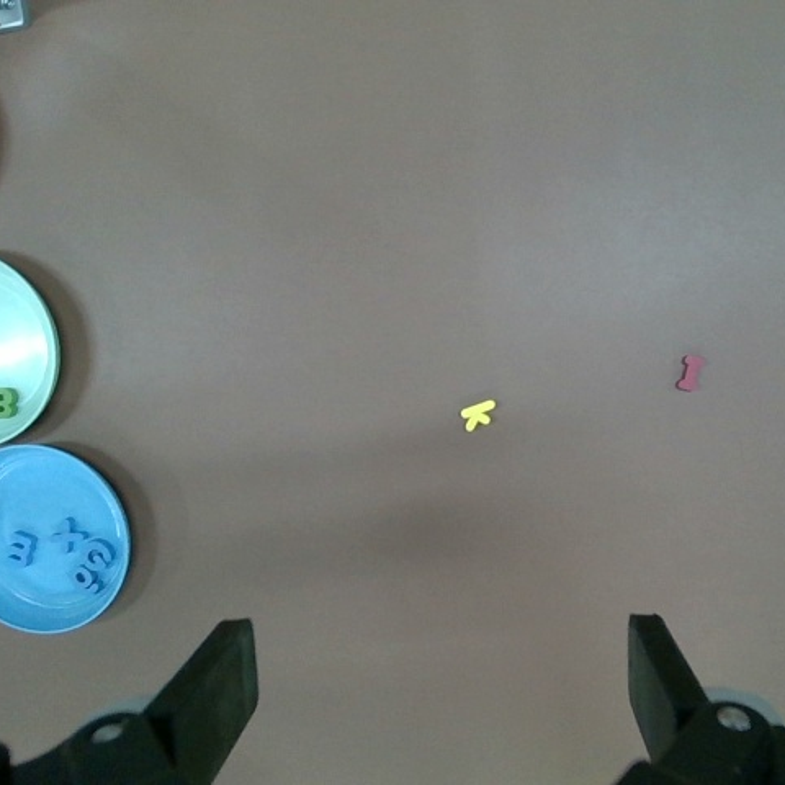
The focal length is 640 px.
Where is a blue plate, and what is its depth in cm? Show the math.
Location: (44, 532)
Edge pixels: (44, 447), (44, 632)
Size in the image = 632 - 447 = 185 px
Actual size ≈ 19.3 cm
Depth = focal length × actual size / size in the image = 640 × 19.3 / 185 = 66.8 cm
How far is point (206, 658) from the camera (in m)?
0.126
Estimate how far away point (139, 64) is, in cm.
60.2
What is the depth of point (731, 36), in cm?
55.2
